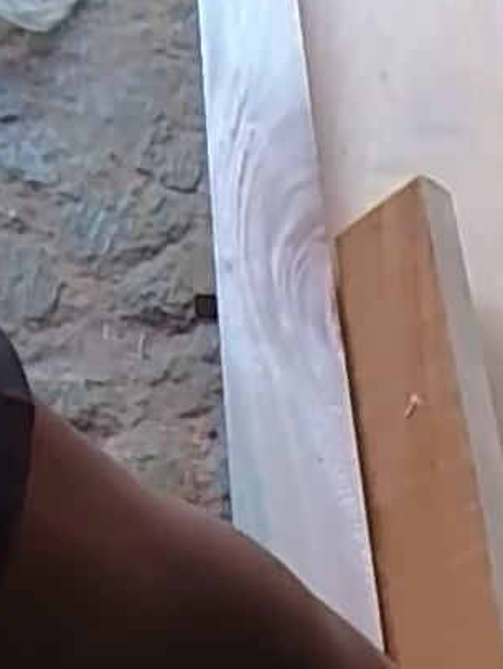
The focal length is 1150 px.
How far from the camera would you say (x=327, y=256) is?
77.6 cm

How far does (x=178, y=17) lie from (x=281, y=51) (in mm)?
194

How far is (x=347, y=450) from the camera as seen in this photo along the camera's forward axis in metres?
0.68

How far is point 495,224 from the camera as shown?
0.83m

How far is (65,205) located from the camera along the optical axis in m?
0.94

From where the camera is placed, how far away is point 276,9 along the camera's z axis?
91.3 centimetres

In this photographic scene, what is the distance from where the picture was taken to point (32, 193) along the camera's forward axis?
94.5cm

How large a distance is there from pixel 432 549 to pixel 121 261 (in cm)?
39.2

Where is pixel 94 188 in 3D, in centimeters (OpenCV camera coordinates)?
(-12.6, -11.4, 95.2)

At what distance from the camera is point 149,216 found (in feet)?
3.06

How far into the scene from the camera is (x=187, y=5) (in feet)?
3.46

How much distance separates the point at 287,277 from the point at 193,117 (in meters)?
0.28

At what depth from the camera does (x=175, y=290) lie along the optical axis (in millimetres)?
884

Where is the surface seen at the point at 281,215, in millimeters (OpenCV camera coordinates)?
(20, -78, 791)

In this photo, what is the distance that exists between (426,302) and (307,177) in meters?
0.15

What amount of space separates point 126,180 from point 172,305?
0.13 meters

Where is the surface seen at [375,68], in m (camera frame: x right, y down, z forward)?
(0.089, -0.189, 0.876)
